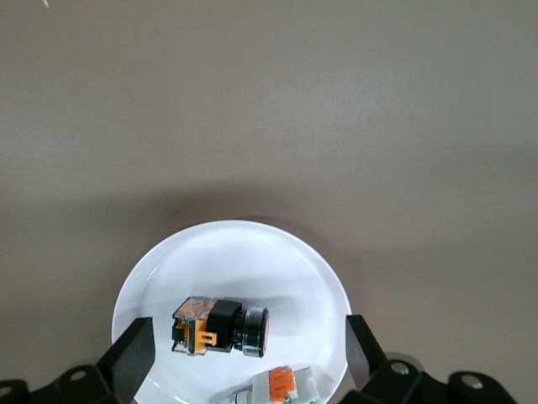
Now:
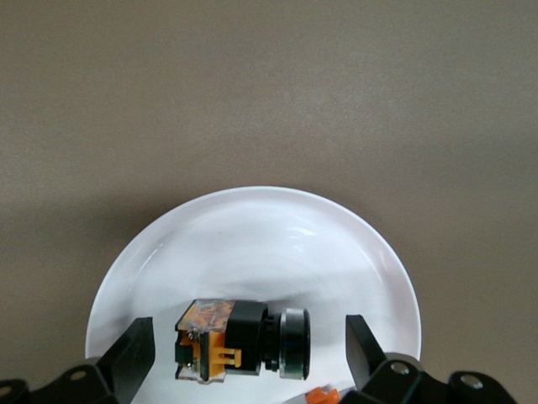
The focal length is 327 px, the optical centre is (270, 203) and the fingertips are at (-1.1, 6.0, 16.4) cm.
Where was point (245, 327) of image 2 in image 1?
[220, 319]
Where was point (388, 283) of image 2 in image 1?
[330, 289]
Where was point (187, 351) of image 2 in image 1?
[180, 332]
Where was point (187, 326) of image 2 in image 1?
[180, 316]
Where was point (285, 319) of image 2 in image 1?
[249, 314]
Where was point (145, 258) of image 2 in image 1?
[154, 266]
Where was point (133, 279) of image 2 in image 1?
[146, 280]
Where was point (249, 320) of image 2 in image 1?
[224, 314]
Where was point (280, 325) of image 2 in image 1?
[245, 318]
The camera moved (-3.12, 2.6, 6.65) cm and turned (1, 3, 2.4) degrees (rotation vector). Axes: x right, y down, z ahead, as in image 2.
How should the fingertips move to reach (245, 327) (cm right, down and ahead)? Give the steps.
Match in image 1: (220, 319)
Lens distortion: small
Without the rotation = (220, 319) rotated by (-1, -3, -2.4) degrees = (207, 329)
Shift in x = 207 − 245 = -38 px
Pixels from centre = 207 − 270 = -63 px
Depth = (focal length × move right − pixels from centre × move ahead) / shift = (327 × (-3.12) − (-63) × 6.65) / (-38) = (-1020.24 − (-418.95)) / (-38) = -601.29 / (-38) = 15.8 cm
Right of the camera = (x − centre x) × depth / focal length = (245 − 270) × 15.8 / 327 = -1.2 cm
Down from the camera = (y − centre y) × depth / focal length = (327 − 203) × 15.8 / 327 = 6.0 cm
Offset = (right, down, depth) − fingertips = (-1.2, 6.0, 15.8) − (-1.1, 6.0, 16.4) = (-0.1, 0.0, -0.6) cm
Is that point where the fingertips would close? yes
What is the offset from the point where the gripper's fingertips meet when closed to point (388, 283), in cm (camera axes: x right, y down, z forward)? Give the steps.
Match in image 1: (330, 289)
Lens distortion: small
Without the rotation = (330, 289) rotated by (-1, -3, -2.4) degrees = (316, 292)
Shift in x = 316 − 388 = -72 px
Pixels from centre = 316 − 270 = 46 px
Depth = (focal length × move right − pixels from centre × move ahead) / shift = (327 × (-3.12) − 46 × 6.65) / (-72) = (-1020.24 − 305.9) / (-72) = -1326.14 / (-72) = 18.4 cm
Right of the camera = (x − centre x) × depth / focal length = (388 − 270) × 18.4 / 327 = 6.6 cm
Down from the camera = (y − centre y) × depth / focal length = (283 − 203) × 18.4 / 327 = 4.5 cm
Offset = (right, down, depth) − fingertips = (6.6, 4.5, 18.4) − (-1.1, 6.0, 16.4) = (7.7, -1.5, 2.0) cm
Is that point where the fingertips would close? no
